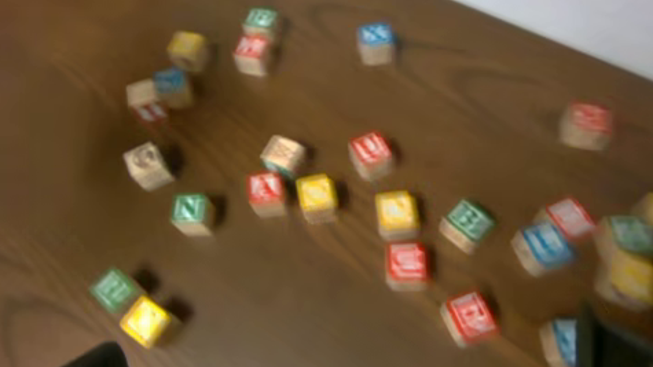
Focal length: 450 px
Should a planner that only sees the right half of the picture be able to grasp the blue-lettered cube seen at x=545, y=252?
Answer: Yes
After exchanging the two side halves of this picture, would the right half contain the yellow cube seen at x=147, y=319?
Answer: Yes
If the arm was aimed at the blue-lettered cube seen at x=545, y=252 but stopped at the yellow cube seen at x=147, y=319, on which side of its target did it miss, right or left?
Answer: Left
